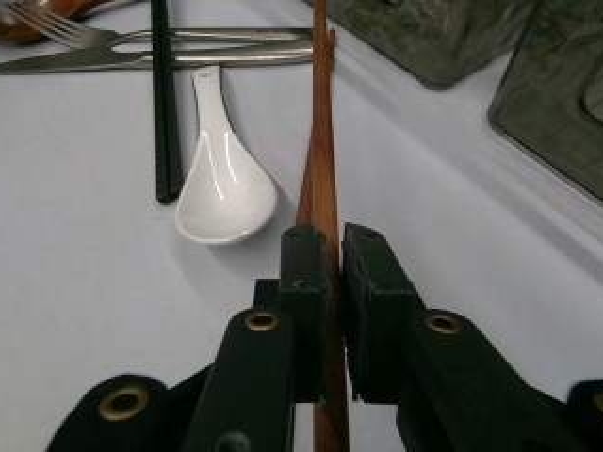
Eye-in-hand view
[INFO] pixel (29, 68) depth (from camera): 25.0 centimetres.
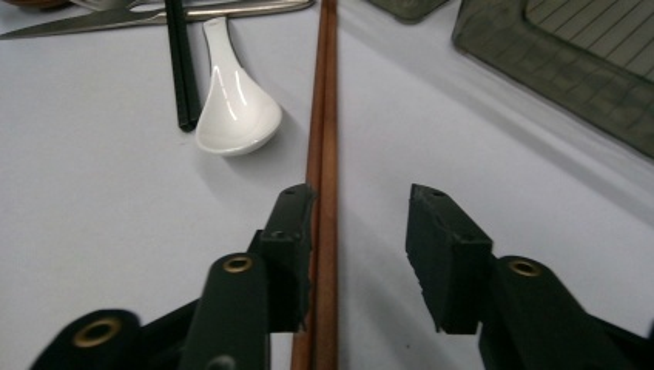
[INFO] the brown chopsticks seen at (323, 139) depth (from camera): 16.9 centimetres.
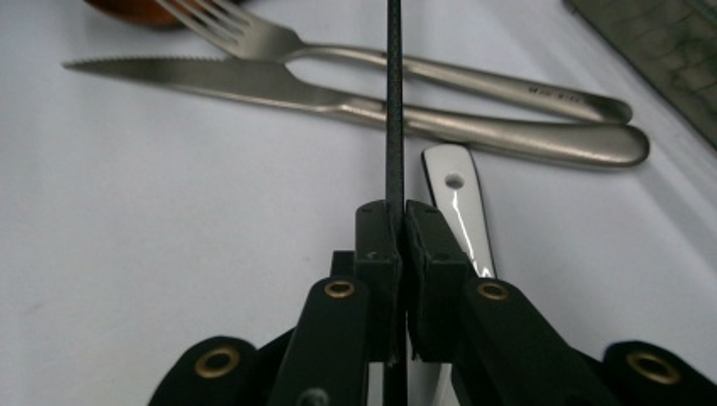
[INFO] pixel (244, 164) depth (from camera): 13.5 centimetres.
